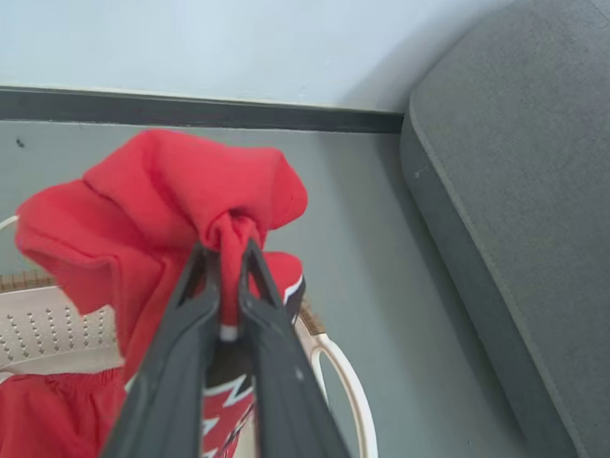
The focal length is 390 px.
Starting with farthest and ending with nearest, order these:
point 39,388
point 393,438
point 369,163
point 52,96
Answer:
point 369,163 → point 393,438 → point 52,96 → point 39,388

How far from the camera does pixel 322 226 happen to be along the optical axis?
54.9 cm

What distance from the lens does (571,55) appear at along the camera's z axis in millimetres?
417

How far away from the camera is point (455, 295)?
1.977ft

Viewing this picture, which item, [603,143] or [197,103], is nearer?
[603,143]

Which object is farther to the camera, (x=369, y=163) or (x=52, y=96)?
(x=369, y=163)

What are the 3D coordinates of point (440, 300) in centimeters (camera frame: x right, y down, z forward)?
(18.8, 10.1, 58.8)

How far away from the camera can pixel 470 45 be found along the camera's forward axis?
1.632ft

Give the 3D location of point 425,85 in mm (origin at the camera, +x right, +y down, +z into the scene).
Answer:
(158, -191, 550)

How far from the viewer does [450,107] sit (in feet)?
1.680

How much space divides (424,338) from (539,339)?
0.136 metres

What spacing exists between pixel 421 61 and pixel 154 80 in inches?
14.38

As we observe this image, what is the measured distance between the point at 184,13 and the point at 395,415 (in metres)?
0.507

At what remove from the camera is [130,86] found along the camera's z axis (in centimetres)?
43.0

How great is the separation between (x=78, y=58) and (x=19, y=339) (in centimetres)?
29.4

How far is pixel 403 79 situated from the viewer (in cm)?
59.4

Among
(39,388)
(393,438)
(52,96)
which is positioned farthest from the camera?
(393,438)

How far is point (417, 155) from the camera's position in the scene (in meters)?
0.563

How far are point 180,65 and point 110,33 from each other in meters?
0.087

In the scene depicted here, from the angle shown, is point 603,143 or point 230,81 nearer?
point 603,143

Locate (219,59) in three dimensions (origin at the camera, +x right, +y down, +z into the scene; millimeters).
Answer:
(-98, -200, 444)

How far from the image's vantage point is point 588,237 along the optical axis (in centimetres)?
40.7

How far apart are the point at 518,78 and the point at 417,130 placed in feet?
0.421
